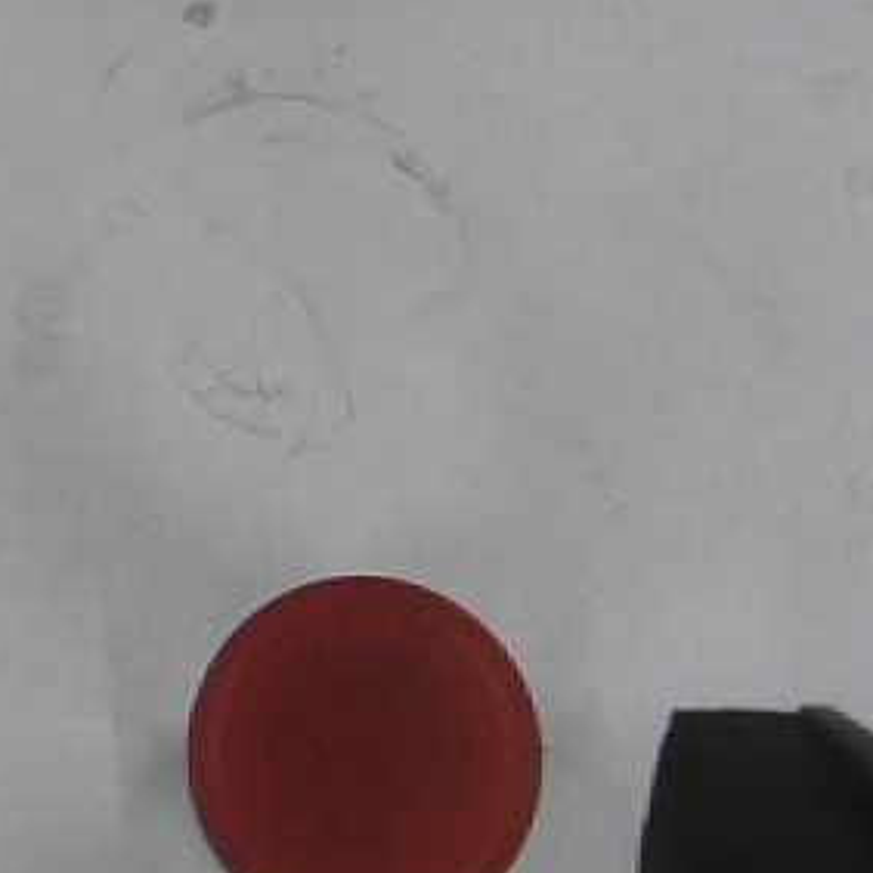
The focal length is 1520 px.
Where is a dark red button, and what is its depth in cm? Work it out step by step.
Position in the image: (363, 735)
Edges: (190, 756), (540, 756)
Apparent size = 540 − 190 = 350 px
Real size ≈ 4.0 cm
Distance = focal length × real size ÷ apparent size = 1520 × 4.0 ÷ 350 = 17.4 cm
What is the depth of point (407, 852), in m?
0.167
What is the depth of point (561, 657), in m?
0.252
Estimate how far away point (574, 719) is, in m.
0.248
